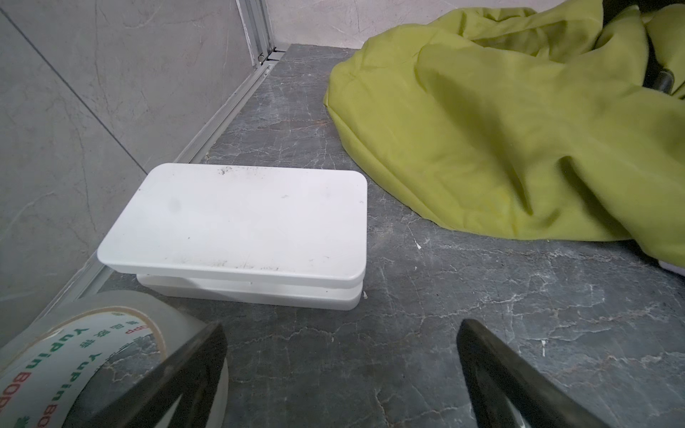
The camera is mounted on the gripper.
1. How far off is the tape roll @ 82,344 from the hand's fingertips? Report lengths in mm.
approximately 140 mm
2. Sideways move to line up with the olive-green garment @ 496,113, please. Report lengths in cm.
10.4 cm to the right
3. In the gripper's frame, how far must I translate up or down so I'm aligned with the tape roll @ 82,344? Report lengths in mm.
29 mm down
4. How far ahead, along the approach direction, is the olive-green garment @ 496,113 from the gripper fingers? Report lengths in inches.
approximately 4.1 in
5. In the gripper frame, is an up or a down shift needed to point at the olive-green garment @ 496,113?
up
